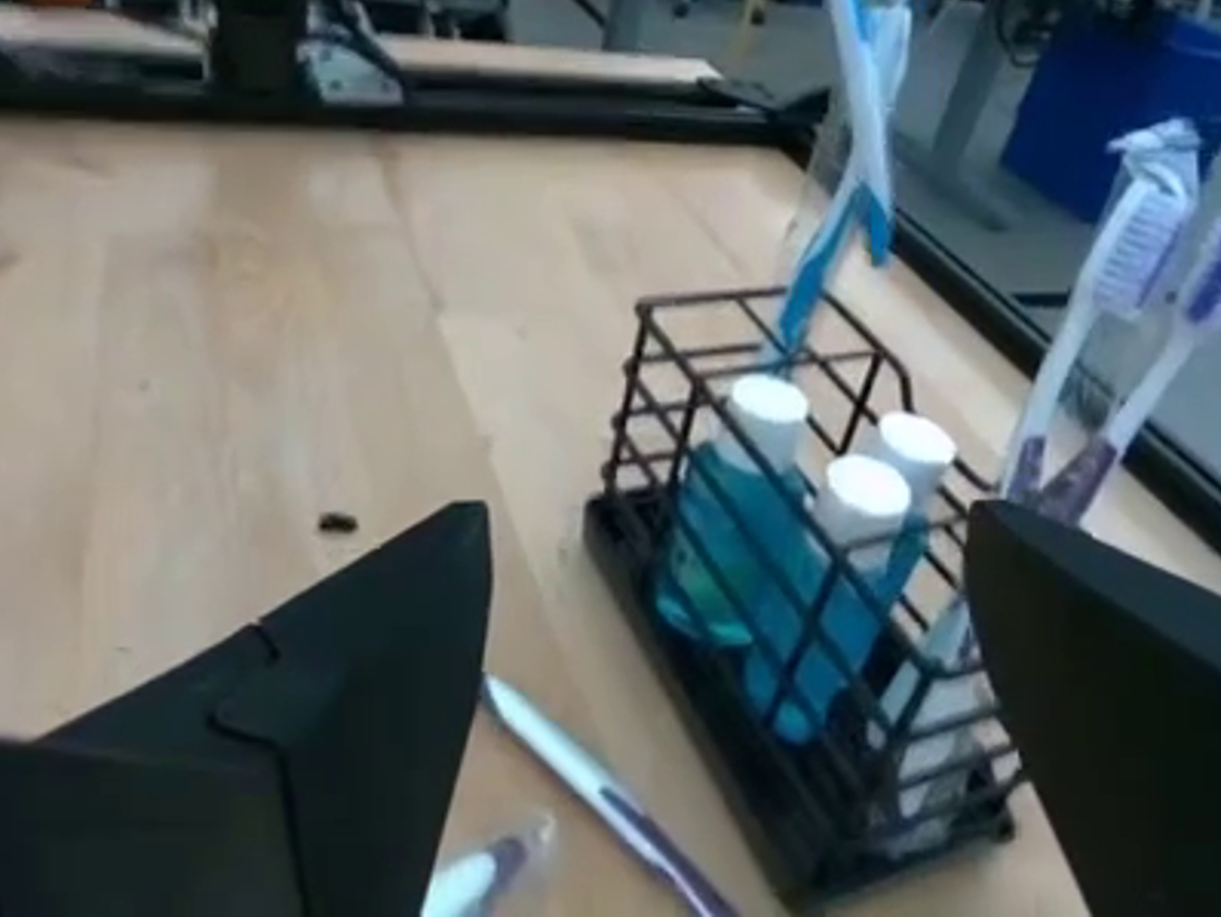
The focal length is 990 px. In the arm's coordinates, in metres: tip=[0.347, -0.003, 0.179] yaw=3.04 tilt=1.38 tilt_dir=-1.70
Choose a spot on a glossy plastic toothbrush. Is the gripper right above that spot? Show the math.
Glossy plastic toothbrush: pixel (587, 780)
Going straight down, the gripper lands: below the picture
Offset right in the picture ≈ 0.001 m
Offset up in the picture ≈ 0.090 m
Picture right, in the arm's axes = (cos(yaw), sin(yaw)) = (cos(3.04), sin(3.04)) = (-0.995, 0.101)
Picture up, in the arm's axes = (-sin(yaw), cos(yaw)) = (-0.101, -0.995)
Move = offset right · picture right + offset up · picture up = 0.001 · (-0.995, 0.101) + 0.090 · (-0.101, -0.995) = (-0.010, -0.089) m
New position = tip + move = (0.347, -0.003) + (-0.010, -0.089) = (0.337, -0.092) m
Distance to move = √((-0.010)² + (-0.089)²) = 0.090 m
Lined up (within 0.02 m)? 0.090 ≥ 0.02, so no
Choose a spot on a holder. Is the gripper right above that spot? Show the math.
Holder: pixel (814, 792)
Going straight down, the gripper lands: below the picture
Offset right in the picture ≈ 0.062 m
Offset up in the picture ≈ 0.085 m
Picture right, in the arm's axes = (cos(yaw), sin(yaw)) = (cos(3.04), sin(3.04)) = (-0.995, 0.101)
Picture up, in the arm's axes = (-sin(yaw), cos(yaw)) = (-0.101, -0.995)
Move = offset right · picture right + offset up · picture up = 0.062 · (-0.995, 0.101) + 0.085 · (-0.101, -0.995) = (-0.070, -0.078) m
New position = tip + move = (0.347, -0.003) + (-0.070, -0.078) = (0.277, -0.081) m
Distance to move = √((-0.070)² + (-0.078)²) = 0.105 m
Lined up (within 0.02 m)? 0.105 ≥ 0.02, so no
